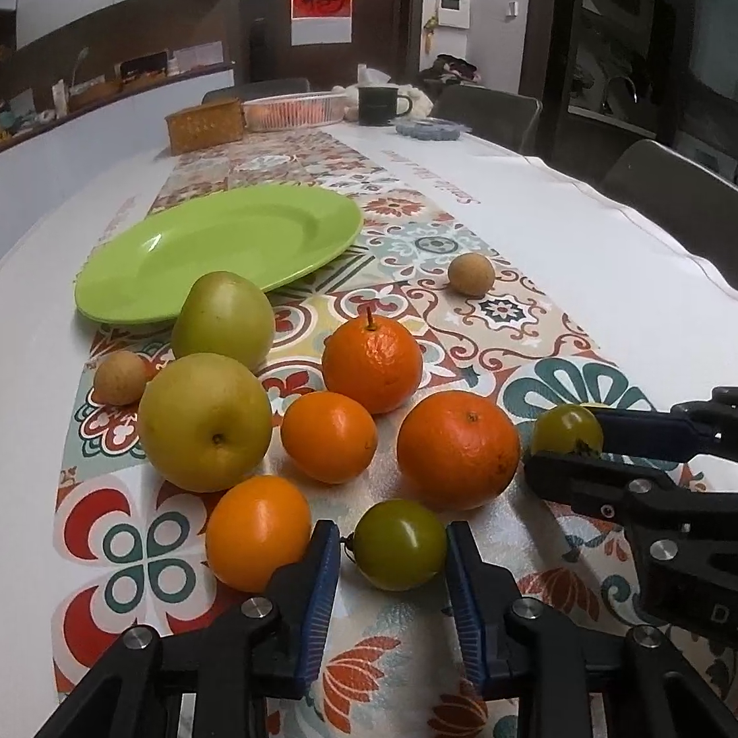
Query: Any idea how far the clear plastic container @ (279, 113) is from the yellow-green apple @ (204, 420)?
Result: About 87.7 cm.
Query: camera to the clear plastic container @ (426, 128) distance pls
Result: I'd estimate 57.2 cm.
